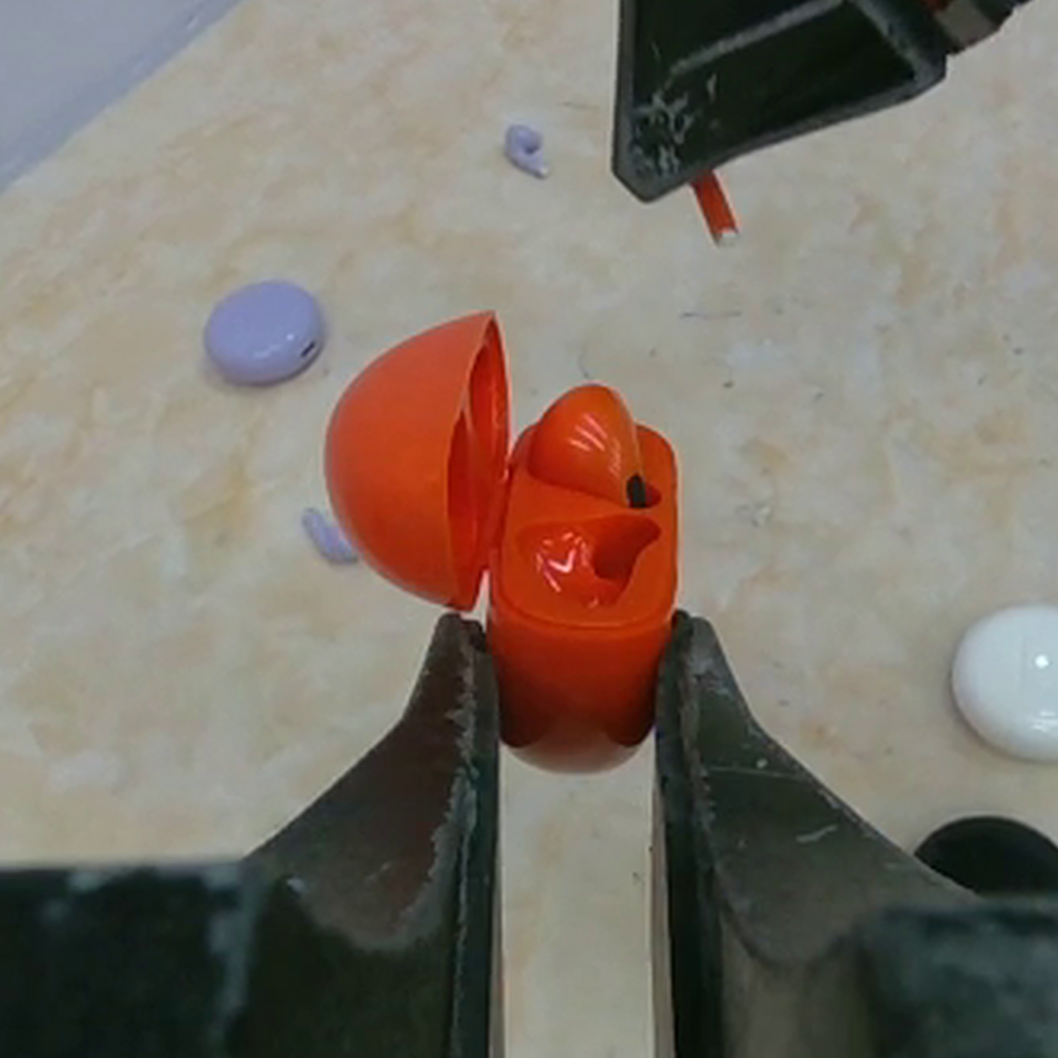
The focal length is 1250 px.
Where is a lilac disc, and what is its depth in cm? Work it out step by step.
Position in the image: (266, 330)
Endpoints: (206, 334), (324, 334)
Apparent size = 324 - 206 = 118 px
True size ≈ 4.9 cm
Distance from the camera = focal length · true size / apparent size = 1250 · 4.9 / 118 = 51.9 cm
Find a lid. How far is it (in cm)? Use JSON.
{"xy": [423, 423], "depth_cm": 12.8}
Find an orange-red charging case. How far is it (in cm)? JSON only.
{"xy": [557, 513], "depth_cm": 13.9}
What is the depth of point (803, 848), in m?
0.08
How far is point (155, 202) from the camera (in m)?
0.61
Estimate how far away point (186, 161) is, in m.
0.62
